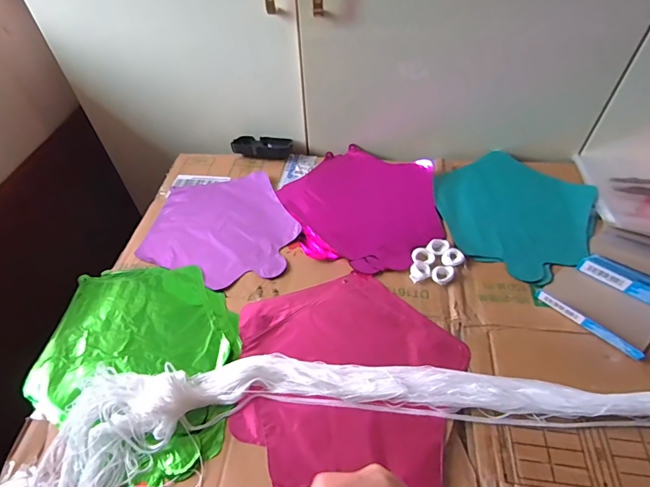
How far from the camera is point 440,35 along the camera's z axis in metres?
0.63

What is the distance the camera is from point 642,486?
0.39 m

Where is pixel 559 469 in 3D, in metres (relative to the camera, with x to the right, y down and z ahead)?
(0.226, 0.221, 0.397)

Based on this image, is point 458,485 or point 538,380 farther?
point 538,380

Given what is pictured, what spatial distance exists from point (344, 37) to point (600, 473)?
0.62 metres

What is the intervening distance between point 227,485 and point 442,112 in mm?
647

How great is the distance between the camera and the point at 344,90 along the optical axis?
681mm

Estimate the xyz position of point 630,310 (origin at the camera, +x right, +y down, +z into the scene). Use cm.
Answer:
(39.1, 8.8, 54.2)

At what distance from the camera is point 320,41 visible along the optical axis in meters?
0.61

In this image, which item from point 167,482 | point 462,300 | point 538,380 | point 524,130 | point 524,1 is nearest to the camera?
point 167,482

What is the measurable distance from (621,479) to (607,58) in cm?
56.0

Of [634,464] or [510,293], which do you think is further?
[510,293]

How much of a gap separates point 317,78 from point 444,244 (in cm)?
33.7

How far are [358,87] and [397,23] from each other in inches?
4.32

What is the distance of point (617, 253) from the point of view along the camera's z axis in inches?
22.82

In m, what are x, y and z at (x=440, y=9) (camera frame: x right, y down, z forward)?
(0.162, -0.335, 0.598)

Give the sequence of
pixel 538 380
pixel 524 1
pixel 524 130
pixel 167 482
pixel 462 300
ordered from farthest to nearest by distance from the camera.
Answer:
pixel 524 130 > pixel 524 1 > pixel 462 300 > pixel 538 380 > pixel 167 482

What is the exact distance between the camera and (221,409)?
427mm

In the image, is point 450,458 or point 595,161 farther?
point 595,161

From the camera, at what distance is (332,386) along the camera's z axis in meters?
0.42

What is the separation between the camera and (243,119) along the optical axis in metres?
0.75

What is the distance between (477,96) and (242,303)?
1.704 feet

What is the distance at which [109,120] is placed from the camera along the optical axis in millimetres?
809
